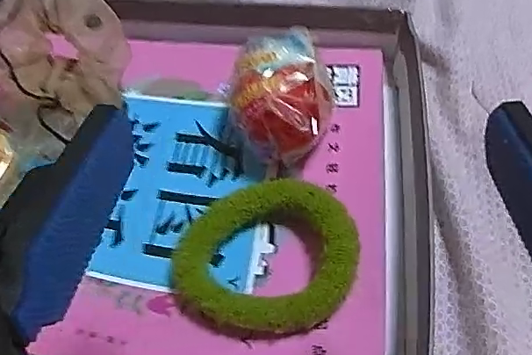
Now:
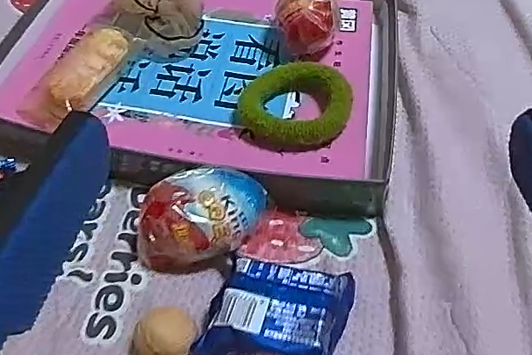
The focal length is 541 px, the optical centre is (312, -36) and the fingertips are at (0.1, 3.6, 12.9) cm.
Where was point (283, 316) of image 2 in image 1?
out of view
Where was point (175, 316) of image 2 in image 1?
out of view
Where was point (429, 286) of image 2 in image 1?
out of view
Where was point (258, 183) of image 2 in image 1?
out of view
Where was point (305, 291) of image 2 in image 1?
out of view
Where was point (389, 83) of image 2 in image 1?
[417, 208]
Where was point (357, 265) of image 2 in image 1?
out of view
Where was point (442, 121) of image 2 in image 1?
[505, 260]
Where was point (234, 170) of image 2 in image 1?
out of view
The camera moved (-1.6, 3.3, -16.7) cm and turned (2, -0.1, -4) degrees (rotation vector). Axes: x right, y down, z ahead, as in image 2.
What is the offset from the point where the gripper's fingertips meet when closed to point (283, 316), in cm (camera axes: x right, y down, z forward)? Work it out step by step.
In image 1: out of view, so can't triangulate
Depth ≈ 22.1 cm
Right of the camera ≈ -1.4 cm
Down from the camera ≈ 17.0 cm
Offset = (right, down, depth) - fingertips = (-1.4, 17.0, 22.1) - (0.1, 3.6, 12.9) = (-1.5, 13.4, 9.2) cm
Would the fingertips close on that exact spot? no
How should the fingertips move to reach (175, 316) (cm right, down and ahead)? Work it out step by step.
In image 1: out of view, so can't triangulate
Depth ≈ 21.4 cm
Right of the camera ≈ -6.6 cm
Down from the camera ≈ 16.9 cm
Offset = (right, down, depth) - fingertips = (-6.6, 16.9, 21.4) - (0.1, 3.6, 12.9) = (-6.7, 13.3, 8.5) cm
Would the fingertips close on that exact spot? no
